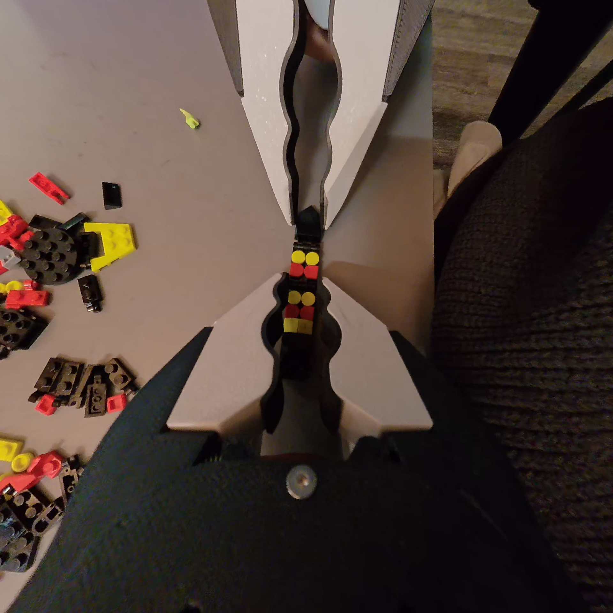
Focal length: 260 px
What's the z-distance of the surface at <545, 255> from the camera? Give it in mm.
100mm.
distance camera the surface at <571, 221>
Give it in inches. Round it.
4in.
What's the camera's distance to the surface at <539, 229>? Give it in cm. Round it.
11cm.
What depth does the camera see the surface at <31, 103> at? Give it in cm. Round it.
17cm.
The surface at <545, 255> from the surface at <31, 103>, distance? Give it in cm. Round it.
31cm.
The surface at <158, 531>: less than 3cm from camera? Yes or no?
No.
